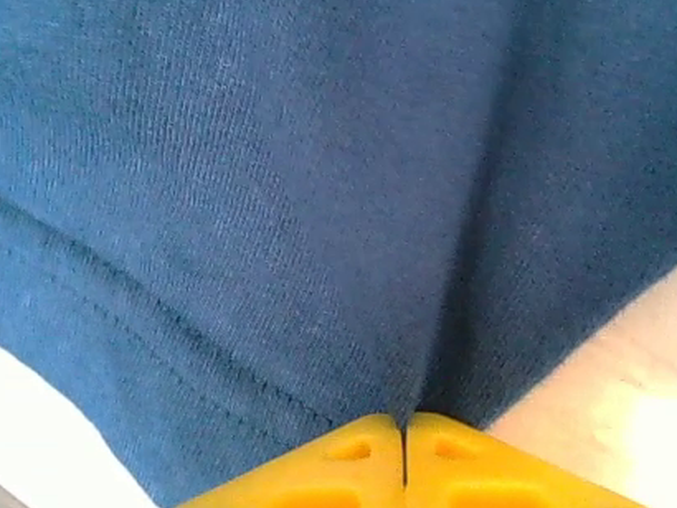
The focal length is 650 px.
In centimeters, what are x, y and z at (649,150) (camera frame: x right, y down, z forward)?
(4.0, -1.3, 8.0)

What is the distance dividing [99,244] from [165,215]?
0.047 feet

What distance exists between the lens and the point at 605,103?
0.080 metres

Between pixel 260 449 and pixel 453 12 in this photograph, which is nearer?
pixel 453 12

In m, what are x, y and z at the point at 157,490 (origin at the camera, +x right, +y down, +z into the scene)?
(-0.030, 0.039, 0.114)

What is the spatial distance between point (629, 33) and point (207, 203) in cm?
6.4

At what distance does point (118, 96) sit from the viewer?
0.101 m

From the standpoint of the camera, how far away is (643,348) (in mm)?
81

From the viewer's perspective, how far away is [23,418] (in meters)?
0.120

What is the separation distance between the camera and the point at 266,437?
4.16 inches

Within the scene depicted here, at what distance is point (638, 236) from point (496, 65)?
0.029 metres

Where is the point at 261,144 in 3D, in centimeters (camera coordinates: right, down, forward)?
(-1.1, -1.6, 9.6)

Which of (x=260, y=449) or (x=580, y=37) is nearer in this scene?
(x=580, y=37)

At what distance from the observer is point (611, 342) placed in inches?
3.25

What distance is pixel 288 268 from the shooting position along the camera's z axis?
99mm

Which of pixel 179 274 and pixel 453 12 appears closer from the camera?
pixel 453 12

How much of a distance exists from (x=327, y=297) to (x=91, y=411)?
0.047 metres

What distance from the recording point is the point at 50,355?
0.115 metres

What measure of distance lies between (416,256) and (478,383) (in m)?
0.020

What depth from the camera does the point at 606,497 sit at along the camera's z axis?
0.067 m
